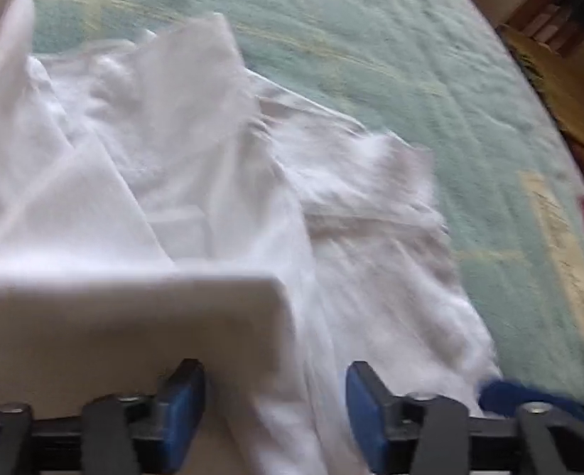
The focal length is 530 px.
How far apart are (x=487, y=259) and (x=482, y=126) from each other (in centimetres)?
16.3

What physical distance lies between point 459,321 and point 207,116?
0.170 meters

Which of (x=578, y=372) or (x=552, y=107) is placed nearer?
(x=578, y=372)

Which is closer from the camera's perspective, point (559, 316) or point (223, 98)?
point (223, 98)

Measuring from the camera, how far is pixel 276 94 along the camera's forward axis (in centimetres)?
26.6

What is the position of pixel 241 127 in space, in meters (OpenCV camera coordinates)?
(-0.017, -0.038, 0.182)

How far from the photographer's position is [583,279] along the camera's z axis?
0.438 meters

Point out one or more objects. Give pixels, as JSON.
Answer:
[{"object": "white garment", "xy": [141, 210]}]

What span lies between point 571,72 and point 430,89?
1140mm

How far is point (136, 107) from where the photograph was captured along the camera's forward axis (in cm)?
18.2

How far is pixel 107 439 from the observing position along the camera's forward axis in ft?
0.255

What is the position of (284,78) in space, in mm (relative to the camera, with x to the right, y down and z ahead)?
(-4, -91, 295)

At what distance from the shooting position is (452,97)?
0.444 m

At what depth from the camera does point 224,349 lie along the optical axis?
13.2 cm

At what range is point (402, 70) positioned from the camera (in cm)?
40.0

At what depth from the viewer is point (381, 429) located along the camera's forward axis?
9.6 centimetres

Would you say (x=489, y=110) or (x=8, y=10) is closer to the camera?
(x=8, y=10)

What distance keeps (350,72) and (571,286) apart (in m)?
0.262
